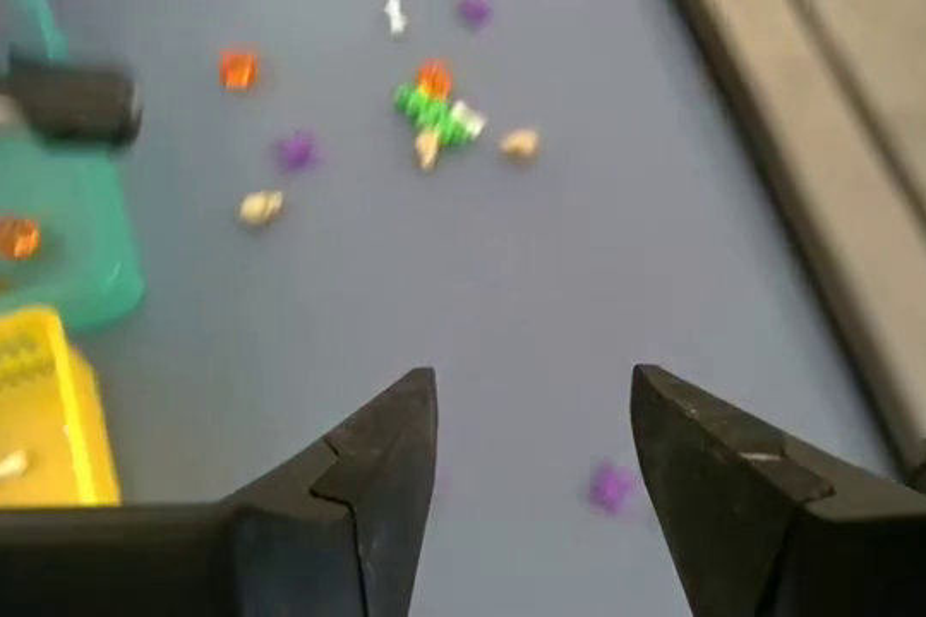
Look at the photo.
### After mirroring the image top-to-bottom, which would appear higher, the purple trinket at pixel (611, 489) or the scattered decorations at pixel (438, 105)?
the purple trinket

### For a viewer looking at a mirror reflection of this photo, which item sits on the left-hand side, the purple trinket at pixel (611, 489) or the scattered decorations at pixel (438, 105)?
the purple trinket

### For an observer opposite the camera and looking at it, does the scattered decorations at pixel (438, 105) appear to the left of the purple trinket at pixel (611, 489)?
no

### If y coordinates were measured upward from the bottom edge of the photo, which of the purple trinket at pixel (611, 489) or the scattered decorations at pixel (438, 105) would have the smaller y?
the purple trinket

